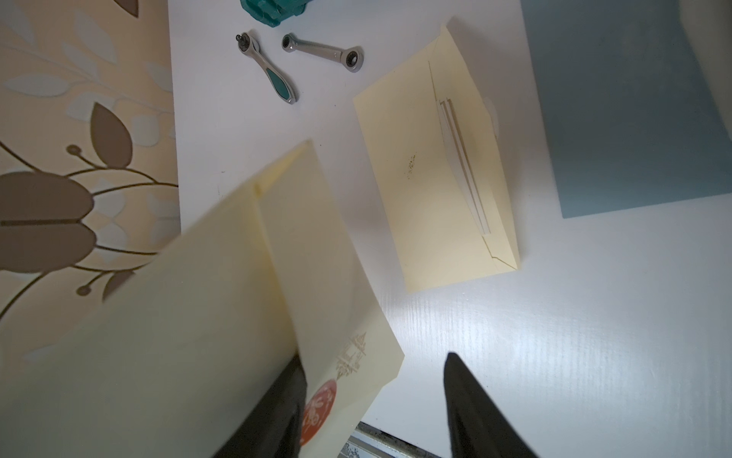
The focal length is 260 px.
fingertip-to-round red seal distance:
3 cm.
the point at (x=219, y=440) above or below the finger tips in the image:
Below.
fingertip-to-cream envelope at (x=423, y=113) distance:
24 cm.
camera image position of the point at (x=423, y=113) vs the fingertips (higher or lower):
Higher.
